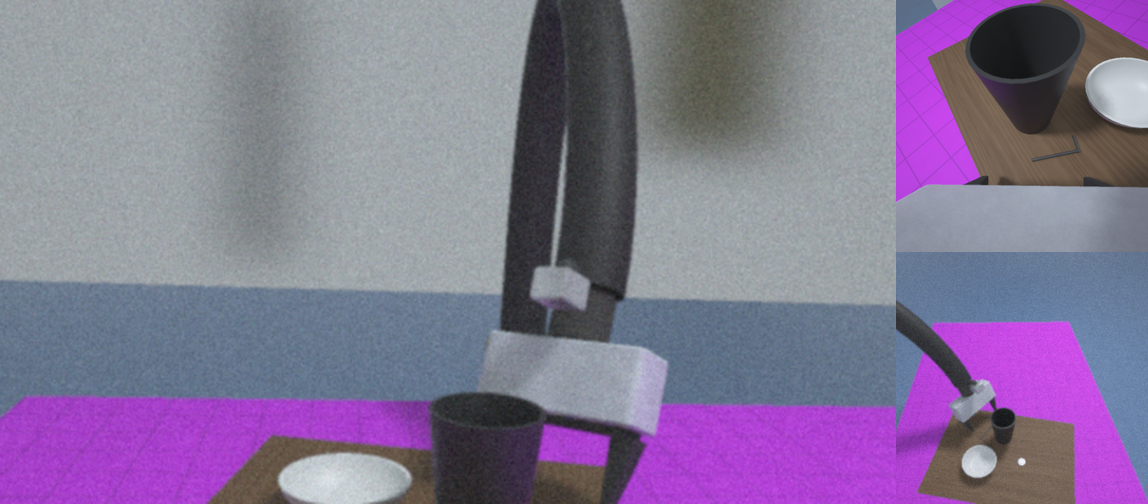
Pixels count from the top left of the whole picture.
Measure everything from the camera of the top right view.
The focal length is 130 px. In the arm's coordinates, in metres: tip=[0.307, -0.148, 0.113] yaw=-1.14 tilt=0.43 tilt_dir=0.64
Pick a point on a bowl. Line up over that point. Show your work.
Bowl: pixel (1133, 93)
Where the gripper would land: (1035, 181)
Offset right in the picture ≈ 0.127 m
Offset up in the picture ≈ 0.106 m
Picture right, in the arm's axes = (cos(yaw), sin(yaw)) = (cos(-1.14), sin(-1.14)) = (0.418, -0.909)
Picture up, in the arm's axes = (-sin(yaw), cos(yaw)) = (0.909, 0.418)
Move = offset right × picture right + offset up × picture up = 0.127 × (0.418, -0.909) + 0.106 × (0.909, 0.418) = (0.149, -0.071) m
New position = tip + move = (0.307, -0.148) + (0.149, -0.071) = (0.456, -0.219) m
Length of the move = √(0.149² + (-0.071)²) = 0.165 m
Lined up before the move (within 0.02 m)? 0.165 ≥ 0.02, so no
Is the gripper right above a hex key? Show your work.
Hex key: pixel (1060, 153)
Where the gripper would land: (1035, 181)
Offset right in the picture ≈ 0.029 m
Offset up in the picture ≈ 0.030 m
Picture right, in the arm's axes = (cos(yaw), sin(yaw)) = (cos(-1.14), sin(-1.14)) = (0.418, -0.909)
Picture up, in the arm's axes = (-sin(yaw), cos(yaw)) = (0.909, 0.418)
Move = offset right × picture right + offset up × picture up = 0.029 × (0.418, -0.909) + 0.030 × (0.909, 0.418) = (0.039, -0.014) m
New position = tip + move = (0.307, -0.148) + (0.039, -0.014) = (0.346, -0.162) m
Length of the move = √(0.039² + (-0.014)²) = 0.041 m
Lined up (within 0.02 m)? 0.041 ≥ 0.02, so no
